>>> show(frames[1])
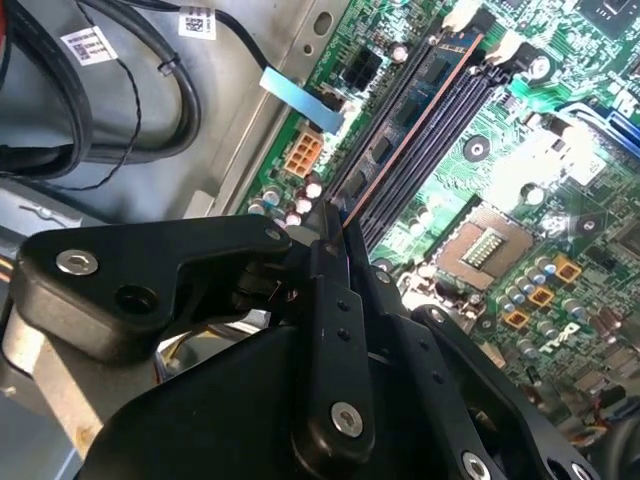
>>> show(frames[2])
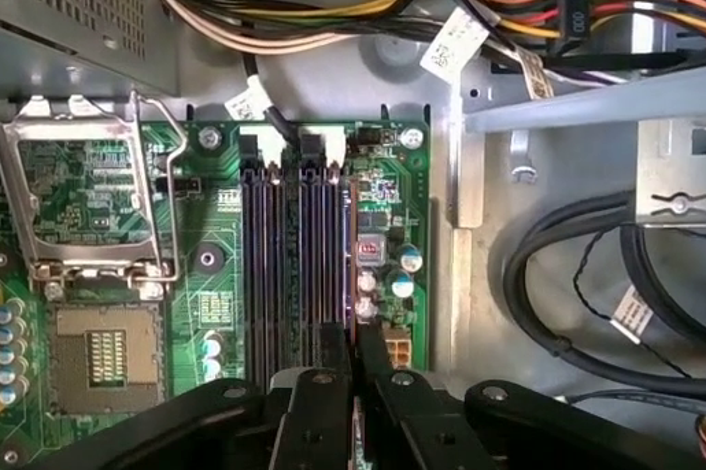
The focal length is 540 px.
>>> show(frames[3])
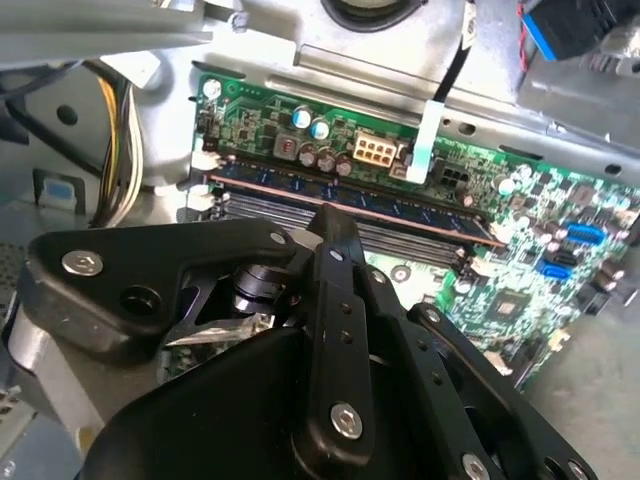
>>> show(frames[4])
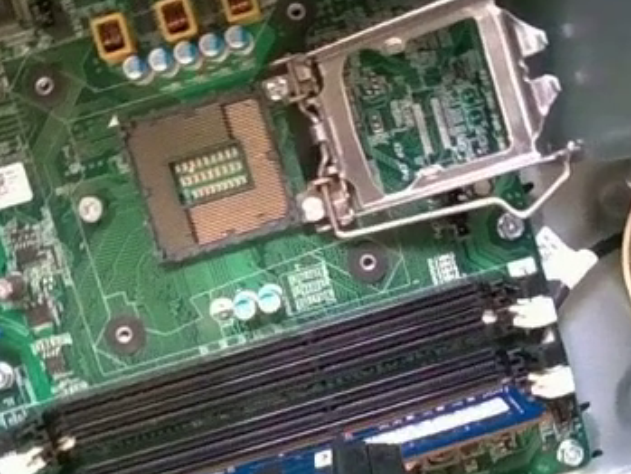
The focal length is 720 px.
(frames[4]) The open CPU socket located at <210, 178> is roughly 0.039 metres across.
